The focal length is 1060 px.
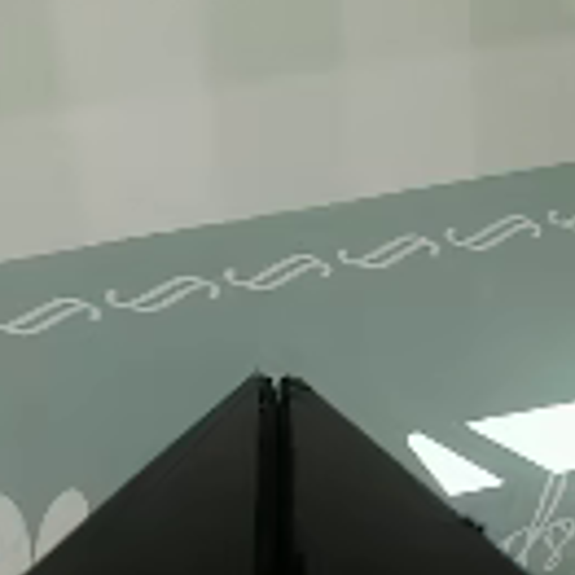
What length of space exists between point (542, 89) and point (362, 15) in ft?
0.208

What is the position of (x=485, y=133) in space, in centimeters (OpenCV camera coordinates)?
(6.0, -4.7, 32.0)

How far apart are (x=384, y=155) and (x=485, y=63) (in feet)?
0.134

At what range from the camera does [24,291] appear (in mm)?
298

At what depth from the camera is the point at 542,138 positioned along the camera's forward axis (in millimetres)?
326

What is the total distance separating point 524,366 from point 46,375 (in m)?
0.155

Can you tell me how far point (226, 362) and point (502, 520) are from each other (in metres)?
0.120

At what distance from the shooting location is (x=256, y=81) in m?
0.296

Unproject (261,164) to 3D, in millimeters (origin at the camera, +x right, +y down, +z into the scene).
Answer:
(-8, -36, 304)

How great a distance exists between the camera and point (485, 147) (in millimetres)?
322

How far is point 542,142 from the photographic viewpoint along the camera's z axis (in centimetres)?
32.6

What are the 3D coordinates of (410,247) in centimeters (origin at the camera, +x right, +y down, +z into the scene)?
(3.8, -1.2, 32.6)

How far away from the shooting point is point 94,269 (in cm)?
30.1

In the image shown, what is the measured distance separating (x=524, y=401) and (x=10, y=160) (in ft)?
0.608

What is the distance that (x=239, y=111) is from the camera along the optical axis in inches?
11.70

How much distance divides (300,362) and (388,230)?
4.9 cm

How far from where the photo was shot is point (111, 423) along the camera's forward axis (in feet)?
1.041

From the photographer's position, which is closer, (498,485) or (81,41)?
(81,41)

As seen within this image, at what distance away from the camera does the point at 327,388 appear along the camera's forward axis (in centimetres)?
33.4
